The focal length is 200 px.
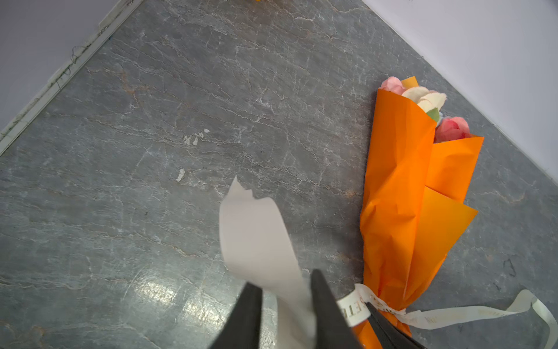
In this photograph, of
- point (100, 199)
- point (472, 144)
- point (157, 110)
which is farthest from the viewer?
point (472, 144)

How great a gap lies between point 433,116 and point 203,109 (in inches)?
14.38

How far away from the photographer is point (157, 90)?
0.275 m

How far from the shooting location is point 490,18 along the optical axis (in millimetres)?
374

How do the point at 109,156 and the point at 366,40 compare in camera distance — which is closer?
the point at 109,156

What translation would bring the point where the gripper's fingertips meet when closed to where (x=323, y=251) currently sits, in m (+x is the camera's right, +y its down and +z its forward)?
(0.068, 0.071, 0.225)

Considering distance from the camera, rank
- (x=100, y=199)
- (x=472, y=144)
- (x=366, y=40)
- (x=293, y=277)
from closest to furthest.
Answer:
(x=293, y=277) < (x=100, y=199) < (x=472, y=144) < (x=366, y=40)

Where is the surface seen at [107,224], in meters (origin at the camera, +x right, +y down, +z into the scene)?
(-0.214, 0.061, 0.239)

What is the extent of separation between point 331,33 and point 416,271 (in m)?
0.411

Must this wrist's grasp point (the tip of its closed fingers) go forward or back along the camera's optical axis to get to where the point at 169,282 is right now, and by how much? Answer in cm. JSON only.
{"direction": "forward", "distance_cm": 15.7}

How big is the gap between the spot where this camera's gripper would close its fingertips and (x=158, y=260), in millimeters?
229

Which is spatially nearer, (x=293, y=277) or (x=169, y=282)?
(x=293, y=277)

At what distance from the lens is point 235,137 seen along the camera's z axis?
0.299m

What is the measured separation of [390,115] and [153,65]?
37.0 centimetres

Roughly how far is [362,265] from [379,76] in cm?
34.5

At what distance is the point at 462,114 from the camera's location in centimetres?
47.3

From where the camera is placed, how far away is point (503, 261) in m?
0.451

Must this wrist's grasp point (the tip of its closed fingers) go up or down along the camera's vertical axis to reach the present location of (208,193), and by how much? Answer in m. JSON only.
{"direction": "up", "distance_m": 0.022}

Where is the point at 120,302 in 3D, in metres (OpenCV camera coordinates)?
(-0.193, 0.145, 0.234)

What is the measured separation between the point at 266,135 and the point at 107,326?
29.7 cm

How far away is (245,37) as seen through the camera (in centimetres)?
32.6

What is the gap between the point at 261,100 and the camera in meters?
0.320

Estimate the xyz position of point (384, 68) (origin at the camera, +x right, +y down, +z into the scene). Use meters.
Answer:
(0.215, -0.203, 0.413)

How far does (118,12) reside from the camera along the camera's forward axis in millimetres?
269

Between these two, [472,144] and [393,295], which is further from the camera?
[472,144]

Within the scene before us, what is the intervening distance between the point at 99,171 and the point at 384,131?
1.364 ft

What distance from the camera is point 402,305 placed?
28.6 centimetres
